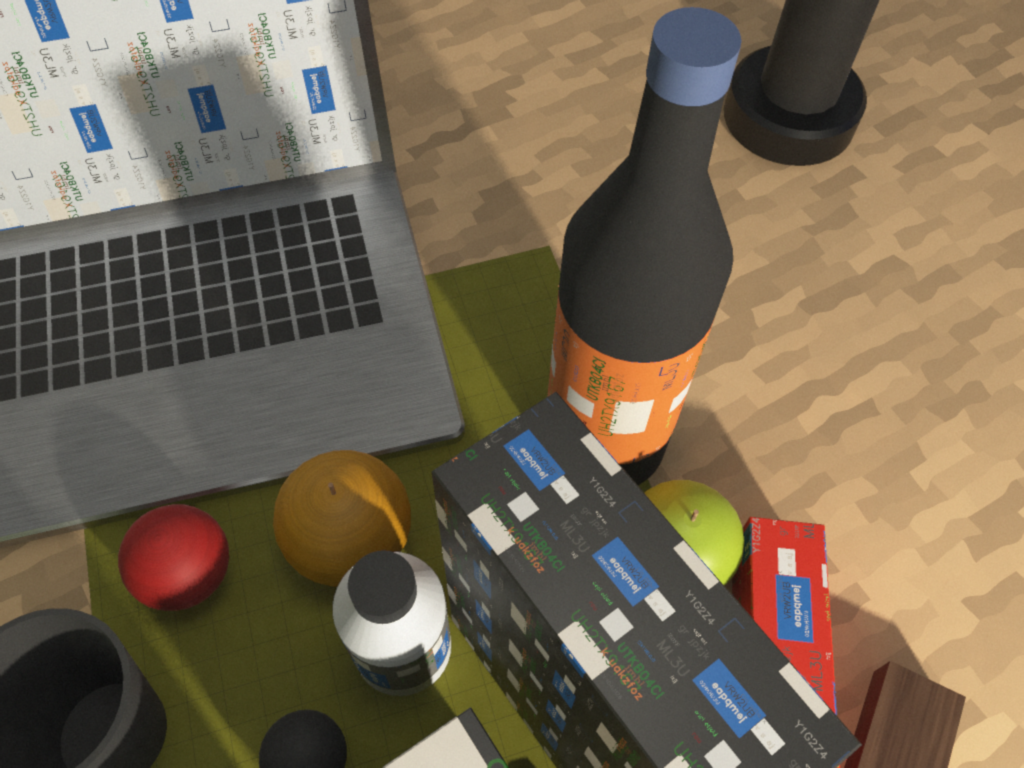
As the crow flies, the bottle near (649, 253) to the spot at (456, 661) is 10.1in.
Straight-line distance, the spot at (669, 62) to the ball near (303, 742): 13.6in.
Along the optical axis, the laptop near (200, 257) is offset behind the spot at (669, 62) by 12.3in.
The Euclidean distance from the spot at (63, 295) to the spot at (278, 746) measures 13.2in.
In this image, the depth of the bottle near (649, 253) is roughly 14.9in.
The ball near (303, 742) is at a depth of 17.5in.
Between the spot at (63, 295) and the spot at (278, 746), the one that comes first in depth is the spot at (278, 746).
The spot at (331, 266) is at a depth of 24.5in.
